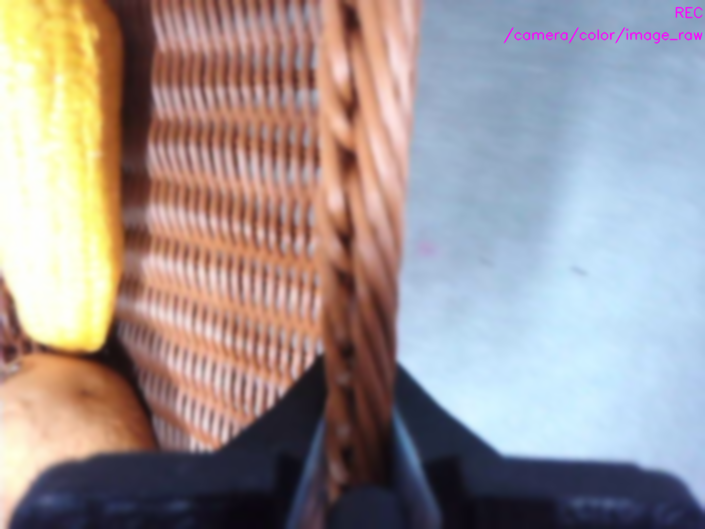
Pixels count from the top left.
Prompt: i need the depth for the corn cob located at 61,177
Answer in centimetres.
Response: 18.2

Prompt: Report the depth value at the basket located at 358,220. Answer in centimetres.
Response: 8.8

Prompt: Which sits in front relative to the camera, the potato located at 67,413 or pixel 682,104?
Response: potato located at 67,413

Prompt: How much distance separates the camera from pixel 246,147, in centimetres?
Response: 17.2

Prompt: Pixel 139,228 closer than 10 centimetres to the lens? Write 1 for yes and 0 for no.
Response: 0

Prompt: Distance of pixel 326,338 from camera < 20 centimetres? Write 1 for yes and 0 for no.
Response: 1

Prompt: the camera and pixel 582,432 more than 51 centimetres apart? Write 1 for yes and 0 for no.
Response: 0

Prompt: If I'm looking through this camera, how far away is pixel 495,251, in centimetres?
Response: 30.4

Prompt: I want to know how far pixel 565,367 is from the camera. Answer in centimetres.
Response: 31.2

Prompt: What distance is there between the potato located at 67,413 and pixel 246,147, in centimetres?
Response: 12.2

